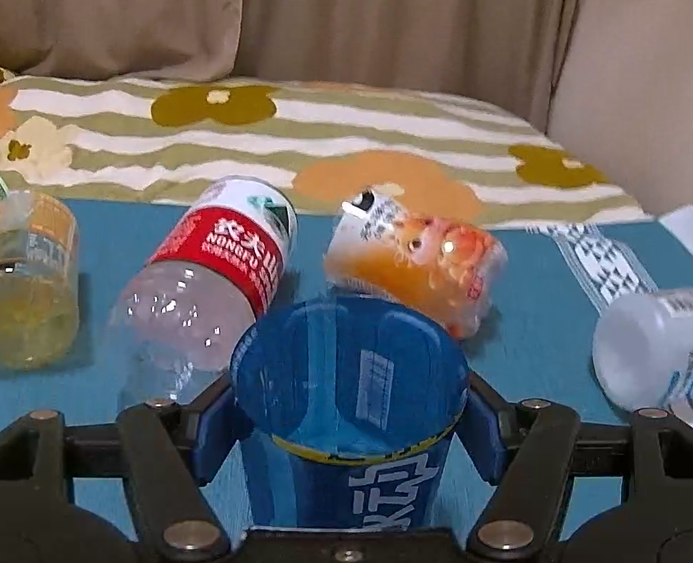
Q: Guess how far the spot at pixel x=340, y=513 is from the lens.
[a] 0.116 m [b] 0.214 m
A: [a] 0.116 m
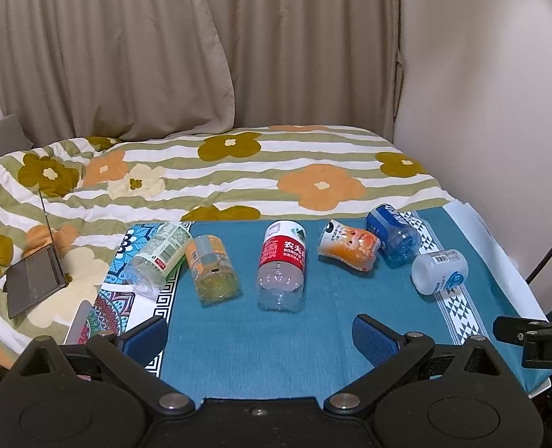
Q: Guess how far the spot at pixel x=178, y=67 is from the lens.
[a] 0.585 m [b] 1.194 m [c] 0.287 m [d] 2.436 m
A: [b] 1.194 m
